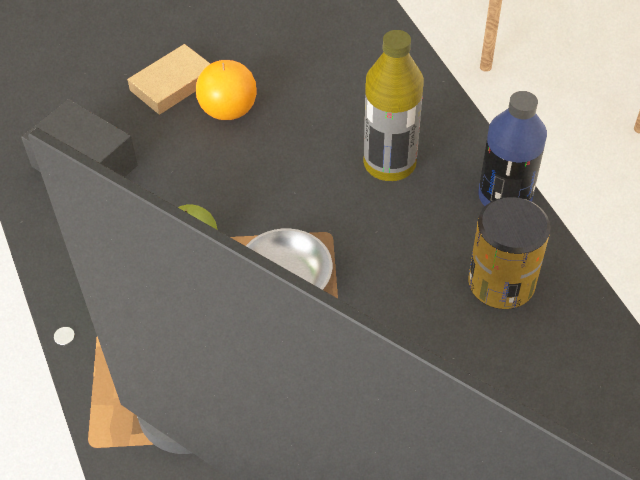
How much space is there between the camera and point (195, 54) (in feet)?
4.482

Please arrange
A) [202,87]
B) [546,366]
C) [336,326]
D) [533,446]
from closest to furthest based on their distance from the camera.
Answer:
[533,446] < [336,326] < [546,366] < [202,87]

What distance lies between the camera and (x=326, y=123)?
1.318 m

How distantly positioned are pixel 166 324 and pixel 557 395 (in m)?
0.502

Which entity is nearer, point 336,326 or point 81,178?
point 336,326

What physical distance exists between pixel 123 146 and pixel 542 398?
0.557 meters

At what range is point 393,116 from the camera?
3.839 feet

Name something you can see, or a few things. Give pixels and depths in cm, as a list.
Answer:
- bottle (513, 151): 113.9 cm
- box (168, 79): 133.9 cm

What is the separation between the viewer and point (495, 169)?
3.851 feet

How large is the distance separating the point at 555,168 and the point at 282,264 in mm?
1225

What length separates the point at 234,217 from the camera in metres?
1.228

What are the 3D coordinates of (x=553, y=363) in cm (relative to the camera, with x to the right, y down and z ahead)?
(24.5, 13.0, 110.3)

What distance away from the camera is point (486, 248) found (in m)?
1.077

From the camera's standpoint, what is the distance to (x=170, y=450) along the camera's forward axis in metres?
1.044

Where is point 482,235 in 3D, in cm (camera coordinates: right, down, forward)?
(16.6, -0.5, 107.3)

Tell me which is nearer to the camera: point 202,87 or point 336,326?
point 336,326

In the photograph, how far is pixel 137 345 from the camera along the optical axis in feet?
2.631

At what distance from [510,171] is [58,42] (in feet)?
2.119
